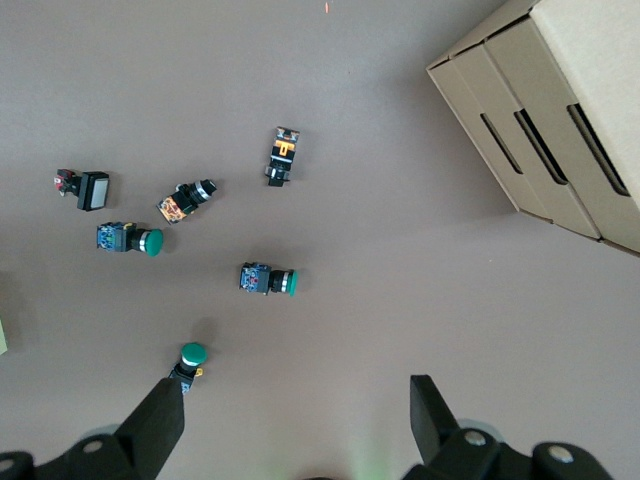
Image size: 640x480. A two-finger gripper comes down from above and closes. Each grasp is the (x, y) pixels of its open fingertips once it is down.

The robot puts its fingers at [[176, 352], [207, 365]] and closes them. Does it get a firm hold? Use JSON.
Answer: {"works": true}

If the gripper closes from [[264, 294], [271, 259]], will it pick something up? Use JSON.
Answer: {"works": true}

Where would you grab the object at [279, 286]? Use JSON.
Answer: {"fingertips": [[238, 279], [298, 288]]}

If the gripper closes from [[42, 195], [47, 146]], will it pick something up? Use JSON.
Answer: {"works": false, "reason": "misses"}

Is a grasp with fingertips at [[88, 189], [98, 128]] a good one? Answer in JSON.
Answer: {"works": false, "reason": "finger_hits_object"}

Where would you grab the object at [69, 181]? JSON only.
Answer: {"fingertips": [[82, 214], [93, 156]]}

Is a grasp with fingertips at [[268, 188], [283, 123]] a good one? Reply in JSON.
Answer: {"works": true}

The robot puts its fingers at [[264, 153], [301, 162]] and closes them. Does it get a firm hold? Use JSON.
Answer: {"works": true}

